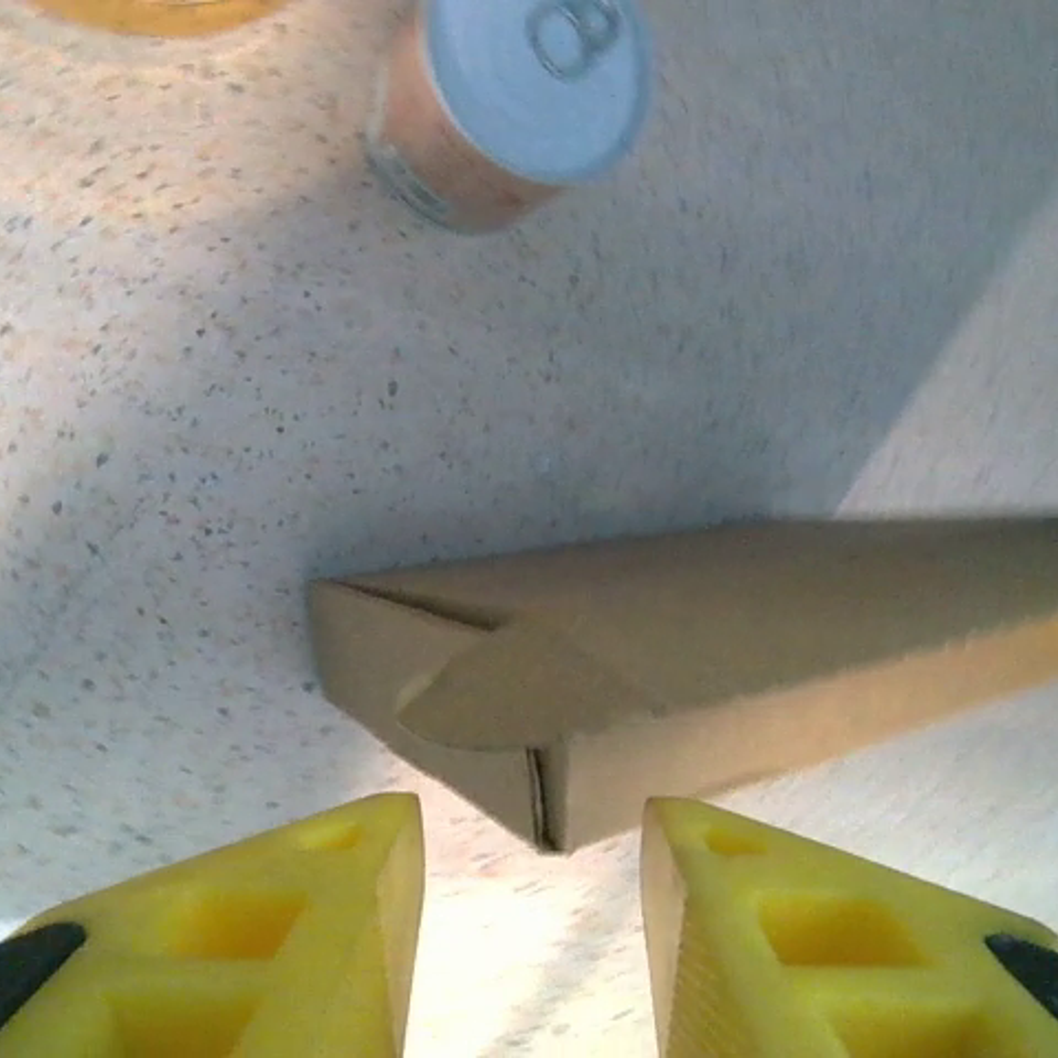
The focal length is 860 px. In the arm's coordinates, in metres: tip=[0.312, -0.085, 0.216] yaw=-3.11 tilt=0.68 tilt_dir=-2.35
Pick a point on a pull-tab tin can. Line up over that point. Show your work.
Pull-tab tin can: at (512, 100)
Where the gripper would land: (214, 623)
Error right in the picture: about 0.073 m
Error up in the picture: about 0.154 m
Picture right, in the arm's axes = (cos(yaw), sin(yaw)) = (cos(-3.11), sin(-3.11)) = (-1.000, -0.032)
Picture up, in the arm's axes = (-sin(yaw), cos(yaw)) = (0.032, -1.000)
Move = error right * picture right + error up * picture up = 0.073 * (-1.000, -0.032) + 0.154 * (0.032, -1.000) = (-0.068, -0.156) m
Goal = tip + move = (0.312, -0.085) + (-0.068, -0.156) = (0.244, -0.241) m
Length of the move = sqrt((-0.068)^2 + (-0.156)^2) = 0.170 m
Lined up before the move (within 0.02 m)? 0.170 >= 0.02, so no
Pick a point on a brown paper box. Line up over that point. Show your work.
Brown paper box: at (571, 684)
Where the gripper would land: (214, 623)
Error right in the picture: about 0.029 m
Error up in the picture: about 0.008 m (measured in the arm's xy plane; from this camera angle, the point appears below the landing spot)
Picture right, in the arm's axes = (cos(yaw), sin(yaw)) = (cos(-3.11), sin(-3.11)) = (-1.000, -0.032)
Picture up, in the arm's axes = (-sin(yaw), cos(yaw)) = (0.032, -1.000)
Move = error right * picture right + error up * picture up = 0.029 * (-1.000, -0.032) + 0.008 * (0.032, -1.000) = (-0.029, -0.009) m
Goal = tip + move = (0.312, -0.085) + (-0.029, -0.009) = (0.283, -0.094) m
Length of the move = sqrt((-0.029)^2 + (-0.009)^2) = 0.030 m
Lined up before the move (within 0.02 m)? 0.030 >= 0.02, so no
